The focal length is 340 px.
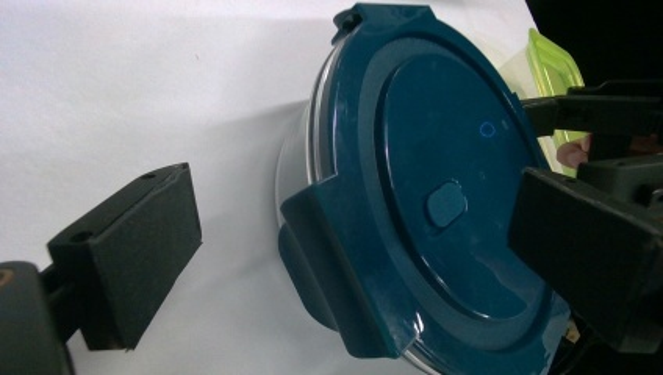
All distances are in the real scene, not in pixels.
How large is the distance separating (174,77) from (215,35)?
0.109 ft

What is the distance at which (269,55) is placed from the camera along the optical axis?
176 mm

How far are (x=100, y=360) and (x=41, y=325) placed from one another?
62 mm

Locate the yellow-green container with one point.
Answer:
(552, 71)

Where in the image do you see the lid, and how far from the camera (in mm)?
[438,157], 120 mm

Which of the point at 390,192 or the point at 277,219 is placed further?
the point at 277,219

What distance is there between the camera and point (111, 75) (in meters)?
0.12

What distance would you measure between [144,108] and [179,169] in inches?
2.42

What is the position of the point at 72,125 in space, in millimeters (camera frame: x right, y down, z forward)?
(-87, -21, 113)

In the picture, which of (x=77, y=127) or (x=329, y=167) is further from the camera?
(x=77, y=127)

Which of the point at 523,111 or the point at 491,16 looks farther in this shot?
the point at 491,16

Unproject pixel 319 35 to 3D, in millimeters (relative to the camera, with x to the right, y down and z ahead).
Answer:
(-6, -92, 204)

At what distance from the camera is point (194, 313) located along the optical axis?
12.0 cm

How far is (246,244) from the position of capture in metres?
0.14

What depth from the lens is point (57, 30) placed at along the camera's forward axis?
4.66 inches

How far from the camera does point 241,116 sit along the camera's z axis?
15.6 cm

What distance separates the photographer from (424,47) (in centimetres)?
13.9

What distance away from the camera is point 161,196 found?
0.245 ft

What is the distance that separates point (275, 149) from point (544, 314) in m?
0.13
